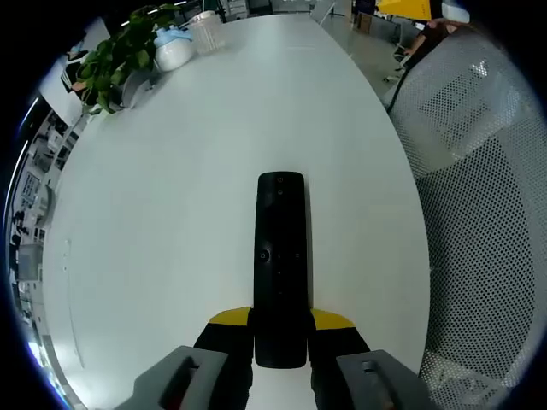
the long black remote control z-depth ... 4.2in
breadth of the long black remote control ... 1.4in
